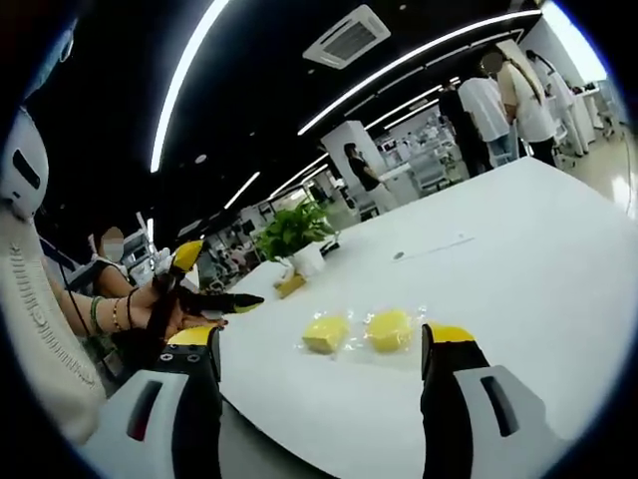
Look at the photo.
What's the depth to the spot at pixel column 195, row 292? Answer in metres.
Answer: 0.298m, roughly.
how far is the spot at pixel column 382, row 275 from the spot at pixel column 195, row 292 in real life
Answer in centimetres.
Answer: About 49.4cm, straight-line.
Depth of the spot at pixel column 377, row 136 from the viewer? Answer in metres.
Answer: 5.768m or so.
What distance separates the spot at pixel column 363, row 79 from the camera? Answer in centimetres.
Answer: 315.7cm from the camera.
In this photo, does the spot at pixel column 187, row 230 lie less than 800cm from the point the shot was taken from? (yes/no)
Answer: Yes.
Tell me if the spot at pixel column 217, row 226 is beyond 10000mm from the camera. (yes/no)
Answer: No.
